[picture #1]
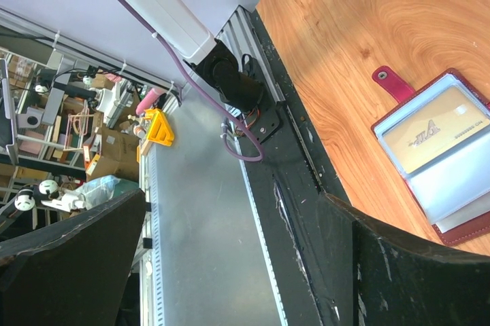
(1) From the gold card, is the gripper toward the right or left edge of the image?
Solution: left
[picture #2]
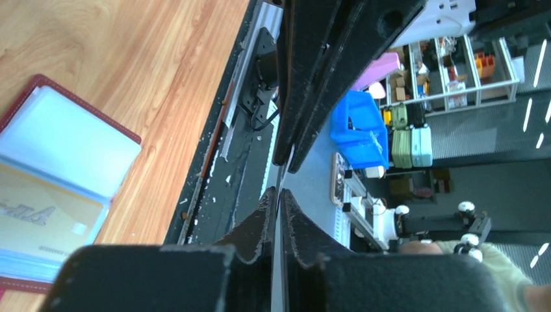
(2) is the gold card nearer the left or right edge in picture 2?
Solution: left
